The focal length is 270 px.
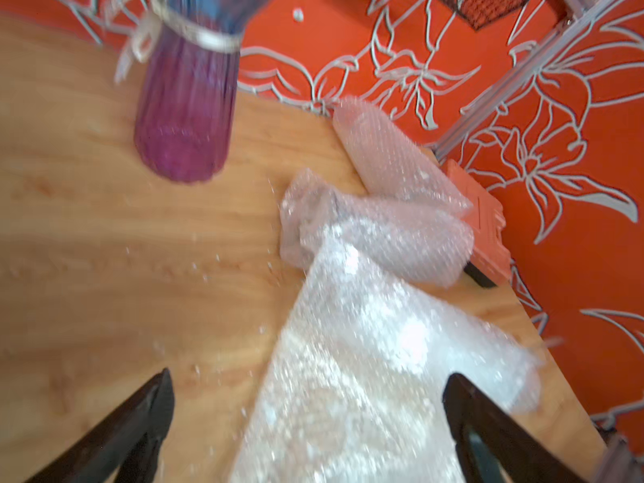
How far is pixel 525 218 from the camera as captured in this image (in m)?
0.70

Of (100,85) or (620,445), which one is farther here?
(620,445)

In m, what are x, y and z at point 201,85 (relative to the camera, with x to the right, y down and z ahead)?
(-0.112, -0.135, 0.241)

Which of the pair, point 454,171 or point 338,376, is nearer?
point 338,376

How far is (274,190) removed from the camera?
0.40 metres

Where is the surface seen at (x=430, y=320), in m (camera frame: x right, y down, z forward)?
(0.122, 0.083, 0.316)

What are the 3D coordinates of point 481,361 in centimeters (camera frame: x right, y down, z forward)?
(18.2, 12.8, 32.2)

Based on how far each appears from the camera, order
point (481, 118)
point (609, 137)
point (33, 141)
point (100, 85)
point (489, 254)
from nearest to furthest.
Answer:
1. point (33, 141)
2. point (100, 85)
3. point (489, 254)
4. point (609, 137)
5. point (481, 118)

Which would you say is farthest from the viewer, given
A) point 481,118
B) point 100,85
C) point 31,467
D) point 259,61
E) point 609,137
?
point 481,118

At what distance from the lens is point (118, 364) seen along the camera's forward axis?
218 mm

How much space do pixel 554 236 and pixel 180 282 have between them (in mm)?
784

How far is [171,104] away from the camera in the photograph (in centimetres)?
25.5

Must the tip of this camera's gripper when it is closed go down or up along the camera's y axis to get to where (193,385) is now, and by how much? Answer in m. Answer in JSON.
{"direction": "down", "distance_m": 0.072}

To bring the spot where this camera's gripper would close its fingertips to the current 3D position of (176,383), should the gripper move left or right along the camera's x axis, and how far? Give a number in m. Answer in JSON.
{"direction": "left", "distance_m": 0.123}

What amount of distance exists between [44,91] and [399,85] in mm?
628

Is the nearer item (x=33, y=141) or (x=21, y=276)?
(x=21, y=276)

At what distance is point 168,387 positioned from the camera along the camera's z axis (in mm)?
94

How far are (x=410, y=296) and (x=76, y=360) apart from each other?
1.028ft

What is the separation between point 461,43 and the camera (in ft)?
1.92

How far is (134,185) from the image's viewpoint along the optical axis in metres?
0.29

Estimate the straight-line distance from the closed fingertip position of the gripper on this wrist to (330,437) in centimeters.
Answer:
22.8

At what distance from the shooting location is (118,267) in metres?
0.25

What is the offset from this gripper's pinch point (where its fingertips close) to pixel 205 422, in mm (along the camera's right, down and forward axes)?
(-96, 97, 135)

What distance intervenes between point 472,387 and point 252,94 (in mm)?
538

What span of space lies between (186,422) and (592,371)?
30.96 inches

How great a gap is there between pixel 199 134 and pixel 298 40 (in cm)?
31.9

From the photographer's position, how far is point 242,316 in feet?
0.95
